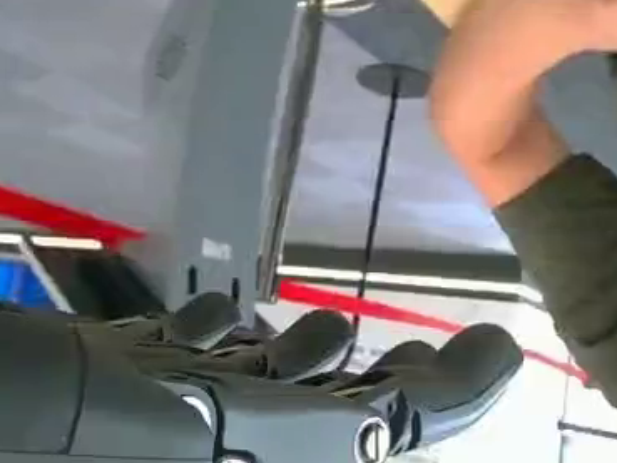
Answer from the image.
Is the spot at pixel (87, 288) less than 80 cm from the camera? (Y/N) N.
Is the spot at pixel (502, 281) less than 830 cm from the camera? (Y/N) Y.
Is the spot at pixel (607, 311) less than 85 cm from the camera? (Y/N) Y.
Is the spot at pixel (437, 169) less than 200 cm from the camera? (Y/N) N.
